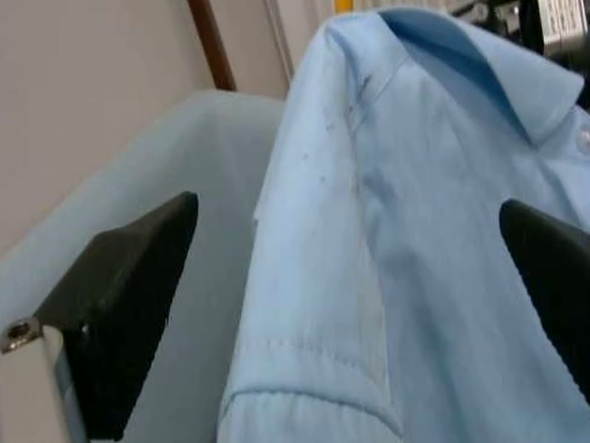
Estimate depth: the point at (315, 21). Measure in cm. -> About 116.8 centimeters
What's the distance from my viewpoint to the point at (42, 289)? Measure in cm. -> About 51.5 centimeters
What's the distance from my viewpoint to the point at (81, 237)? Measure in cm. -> About 57.0 centimeters
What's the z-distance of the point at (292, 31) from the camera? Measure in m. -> About 1.194 meters
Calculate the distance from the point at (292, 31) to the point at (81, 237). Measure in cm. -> About 82.5 centimeters
